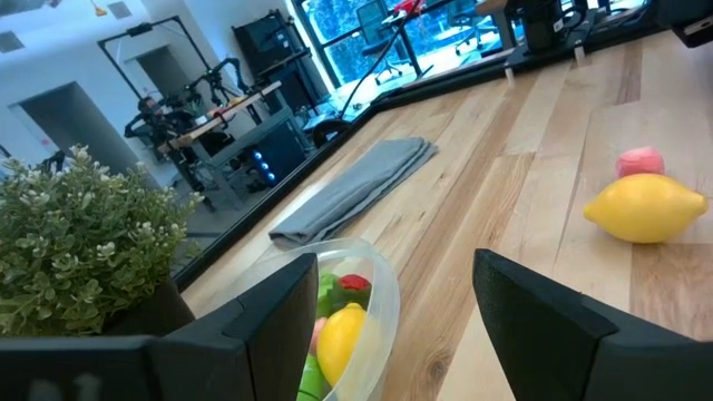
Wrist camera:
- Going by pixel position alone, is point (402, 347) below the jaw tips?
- Yes.
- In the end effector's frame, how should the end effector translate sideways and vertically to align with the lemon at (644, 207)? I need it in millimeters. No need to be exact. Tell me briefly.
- It's 165 millimetres right and 22 millimetres down.
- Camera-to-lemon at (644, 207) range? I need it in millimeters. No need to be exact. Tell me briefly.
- It's roughly 220 millimetres from the lens.
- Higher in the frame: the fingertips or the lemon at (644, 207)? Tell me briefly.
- The lemon at (644, 207) is higher in the frame.
